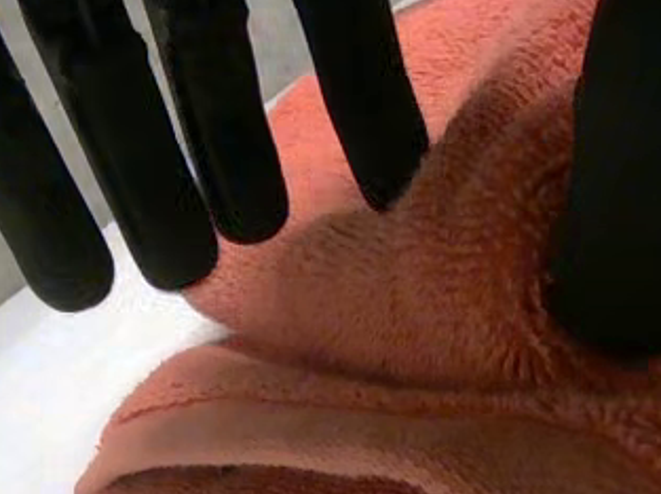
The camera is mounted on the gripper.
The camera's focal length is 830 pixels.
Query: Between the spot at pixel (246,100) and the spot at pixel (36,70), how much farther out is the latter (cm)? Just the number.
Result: 51.3
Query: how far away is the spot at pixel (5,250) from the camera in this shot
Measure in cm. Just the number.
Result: 64.1
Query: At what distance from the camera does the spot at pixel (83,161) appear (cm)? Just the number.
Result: 68.0
